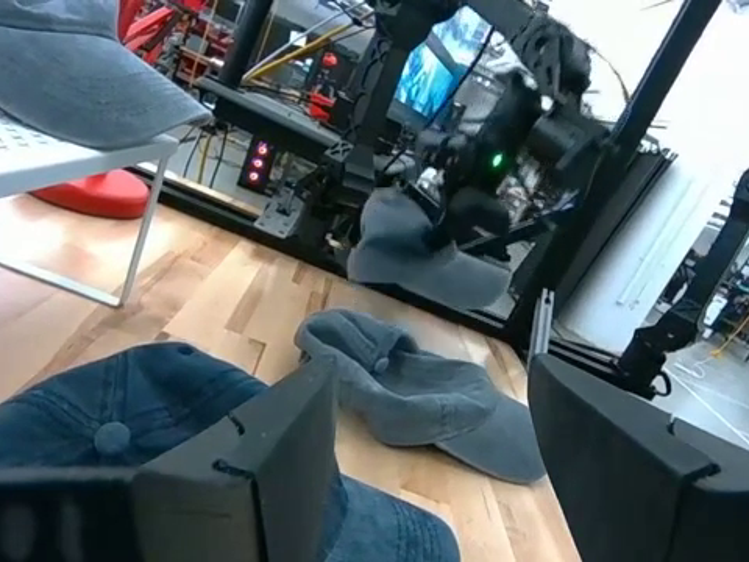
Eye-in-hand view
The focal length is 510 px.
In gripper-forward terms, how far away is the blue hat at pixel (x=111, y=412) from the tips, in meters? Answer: around 0.142m
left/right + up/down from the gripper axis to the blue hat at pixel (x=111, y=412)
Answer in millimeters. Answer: left by 165mm, down by 106mm
